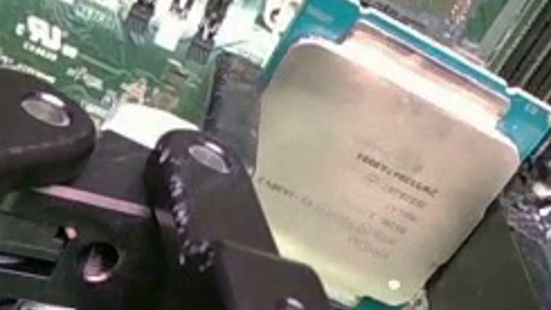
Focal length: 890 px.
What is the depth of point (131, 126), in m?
0.12
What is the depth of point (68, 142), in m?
0.10
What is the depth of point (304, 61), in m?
0.14
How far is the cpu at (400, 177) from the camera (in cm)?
15.2
